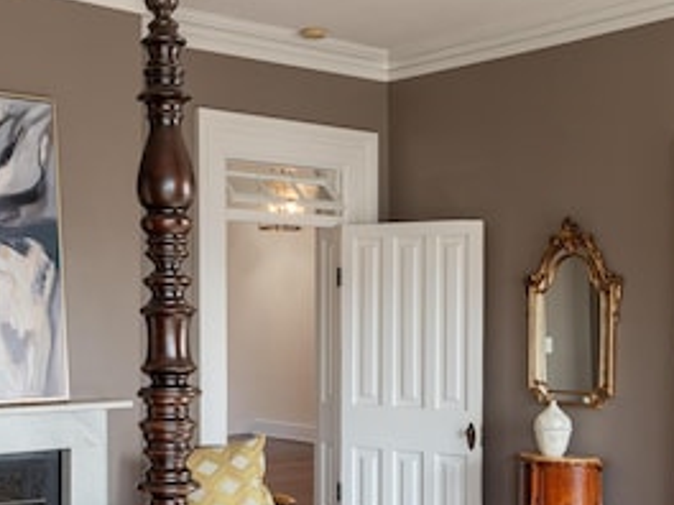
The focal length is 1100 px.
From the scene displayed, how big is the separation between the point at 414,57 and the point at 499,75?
0.61m

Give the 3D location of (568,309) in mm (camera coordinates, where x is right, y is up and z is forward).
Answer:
(1227, -313, 5983)

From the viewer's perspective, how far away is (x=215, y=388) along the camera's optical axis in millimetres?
6013

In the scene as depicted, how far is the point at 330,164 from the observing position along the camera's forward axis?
21.9 feet

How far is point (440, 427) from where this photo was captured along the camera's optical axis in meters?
6.23

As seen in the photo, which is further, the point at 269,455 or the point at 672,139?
the point at 269,455

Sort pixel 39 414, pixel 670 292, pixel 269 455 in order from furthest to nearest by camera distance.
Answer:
pixel 269 455
pixel 670 292
pixel 39 414

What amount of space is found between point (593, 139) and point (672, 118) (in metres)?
0.45

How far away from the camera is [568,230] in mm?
5923

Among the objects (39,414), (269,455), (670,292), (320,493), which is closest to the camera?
(39,414)

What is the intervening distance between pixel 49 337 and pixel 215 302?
1.44 metres

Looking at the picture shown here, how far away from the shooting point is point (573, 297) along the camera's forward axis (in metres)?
5.97

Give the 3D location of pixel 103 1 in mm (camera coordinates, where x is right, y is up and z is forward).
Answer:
(-1099, 1176, 5179)

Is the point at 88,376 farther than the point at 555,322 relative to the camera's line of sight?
No

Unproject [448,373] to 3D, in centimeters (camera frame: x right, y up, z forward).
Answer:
(62, -69, 623)

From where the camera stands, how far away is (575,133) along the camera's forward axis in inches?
235

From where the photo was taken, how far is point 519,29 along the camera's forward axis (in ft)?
20.2

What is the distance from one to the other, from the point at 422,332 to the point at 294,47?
1.80 metres

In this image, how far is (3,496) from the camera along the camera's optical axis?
15.0 feet

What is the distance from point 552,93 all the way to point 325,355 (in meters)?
2.05

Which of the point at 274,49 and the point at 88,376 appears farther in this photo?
the point at 274,49

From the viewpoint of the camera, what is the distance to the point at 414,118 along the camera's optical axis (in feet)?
22.4

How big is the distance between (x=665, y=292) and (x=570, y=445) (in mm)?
977
